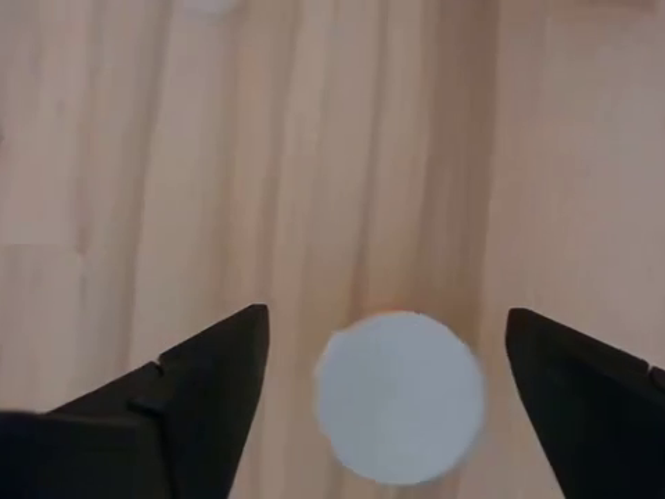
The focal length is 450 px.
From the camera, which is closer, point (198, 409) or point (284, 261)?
point (198, 409)

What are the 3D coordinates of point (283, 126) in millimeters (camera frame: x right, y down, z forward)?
(-20, -50, 186)

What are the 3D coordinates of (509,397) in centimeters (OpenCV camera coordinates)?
(7.1, 5.9, 17.5)

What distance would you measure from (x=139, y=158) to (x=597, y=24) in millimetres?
199

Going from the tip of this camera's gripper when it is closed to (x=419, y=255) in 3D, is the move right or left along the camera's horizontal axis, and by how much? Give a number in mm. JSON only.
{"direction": "right", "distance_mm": 19}

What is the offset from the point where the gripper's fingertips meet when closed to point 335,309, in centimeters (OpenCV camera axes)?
(-1.4, 0.4, 7.2)

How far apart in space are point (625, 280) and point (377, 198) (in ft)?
0.35

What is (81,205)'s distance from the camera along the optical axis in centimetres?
18.9

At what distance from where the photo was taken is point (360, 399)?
0.11 m

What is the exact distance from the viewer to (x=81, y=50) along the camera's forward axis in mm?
193

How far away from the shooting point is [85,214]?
0.19 m

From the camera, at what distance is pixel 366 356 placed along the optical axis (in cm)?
11.5

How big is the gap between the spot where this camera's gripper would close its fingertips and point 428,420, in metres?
0.03

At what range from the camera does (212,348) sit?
0.08 m

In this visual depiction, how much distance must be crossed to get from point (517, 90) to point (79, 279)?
19.5cm

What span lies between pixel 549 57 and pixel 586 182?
0.05 m

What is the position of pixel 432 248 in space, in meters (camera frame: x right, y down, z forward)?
(0.041, 0.000, 0.180)

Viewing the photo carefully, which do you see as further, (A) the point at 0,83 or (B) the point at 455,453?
(A) the point at 0,83

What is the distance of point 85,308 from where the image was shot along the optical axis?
0.610ft

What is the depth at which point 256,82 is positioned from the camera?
188 mm

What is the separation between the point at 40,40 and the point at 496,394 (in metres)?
0.24

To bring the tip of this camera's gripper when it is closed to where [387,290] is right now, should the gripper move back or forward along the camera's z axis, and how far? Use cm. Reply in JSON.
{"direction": "forward", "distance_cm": 7.1}

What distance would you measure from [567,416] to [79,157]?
0.20 metres

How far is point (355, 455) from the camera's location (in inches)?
4.49

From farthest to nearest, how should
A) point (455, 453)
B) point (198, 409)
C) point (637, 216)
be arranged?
point (637, 216) → point (455, 453) → point (198, 409)

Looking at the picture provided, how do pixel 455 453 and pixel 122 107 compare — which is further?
pixel 122 107

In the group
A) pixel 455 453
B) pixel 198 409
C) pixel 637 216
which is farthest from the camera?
pixel 637 216
